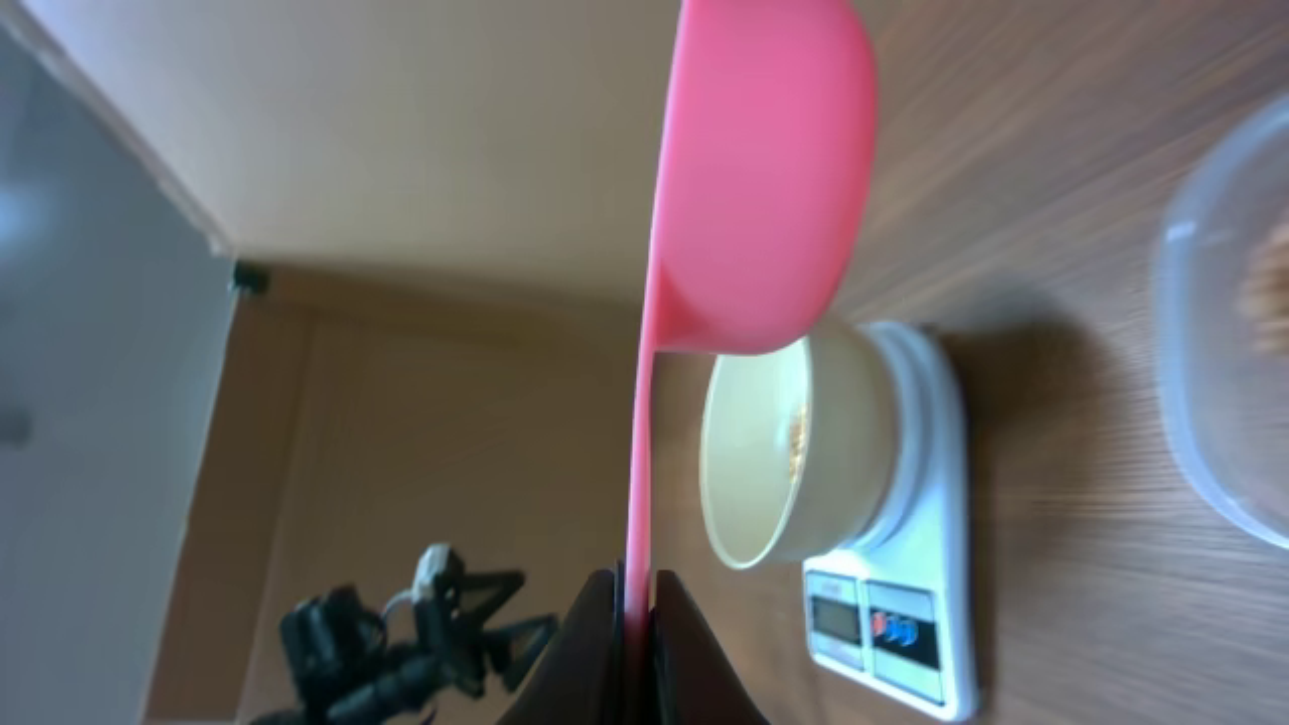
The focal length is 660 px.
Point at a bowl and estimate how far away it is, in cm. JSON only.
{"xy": [1223, 381], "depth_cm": 16.9}
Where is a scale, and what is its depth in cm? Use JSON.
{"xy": [889, 605], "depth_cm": 36.7}
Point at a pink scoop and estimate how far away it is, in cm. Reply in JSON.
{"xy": [772, 93], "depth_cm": 10.9}
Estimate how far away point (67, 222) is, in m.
2.31
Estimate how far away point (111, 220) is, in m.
2.34
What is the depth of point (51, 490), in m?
2.19
